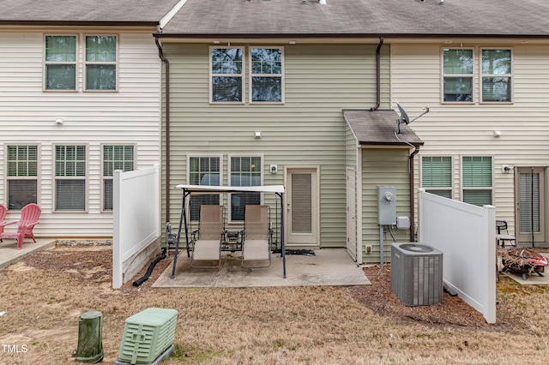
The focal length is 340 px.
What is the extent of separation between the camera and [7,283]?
228 inches

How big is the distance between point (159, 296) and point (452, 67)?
824 centimetres

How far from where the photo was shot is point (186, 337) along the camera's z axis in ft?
13.2

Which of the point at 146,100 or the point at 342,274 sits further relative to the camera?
the point at 146,100

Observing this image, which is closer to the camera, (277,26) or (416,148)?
(416,148)

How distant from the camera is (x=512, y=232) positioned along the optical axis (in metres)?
8.15

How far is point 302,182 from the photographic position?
832cm

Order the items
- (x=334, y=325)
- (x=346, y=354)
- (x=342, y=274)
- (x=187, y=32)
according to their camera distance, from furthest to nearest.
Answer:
(x=187, y=32)
(x=342, y=274)
(x=334, y=325)
(x=346, y=354)

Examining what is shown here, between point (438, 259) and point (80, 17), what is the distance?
30.3 ft

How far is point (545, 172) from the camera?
8164 mm

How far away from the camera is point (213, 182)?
8.23 m

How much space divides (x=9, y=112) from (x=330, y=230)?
27.1 ft

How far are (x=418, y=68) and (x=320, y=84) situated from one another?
95.1 inches

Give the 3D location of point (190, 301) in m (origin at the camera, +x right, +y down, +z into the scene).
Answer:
(-1.28, 1.82, 5.17)

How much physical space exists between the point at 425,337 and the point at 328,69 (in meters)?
6.25

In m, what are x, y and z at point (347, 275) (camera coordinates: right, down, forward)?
(1.37, 1.74, 6.32)

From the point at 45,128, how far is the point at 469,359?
940 centimetres

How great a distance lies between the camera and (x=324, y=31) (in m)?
8.02

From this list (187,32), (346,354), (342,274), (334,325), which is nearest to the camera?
(346,354)

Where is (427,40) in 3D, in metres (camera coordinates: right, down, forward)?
(3.63, -3.37, 8.00)

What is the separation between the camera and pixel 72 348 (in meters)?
3.75

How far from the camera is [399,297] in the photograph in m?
5.23

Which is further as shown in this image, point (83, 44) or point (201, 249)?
point (83, 44)
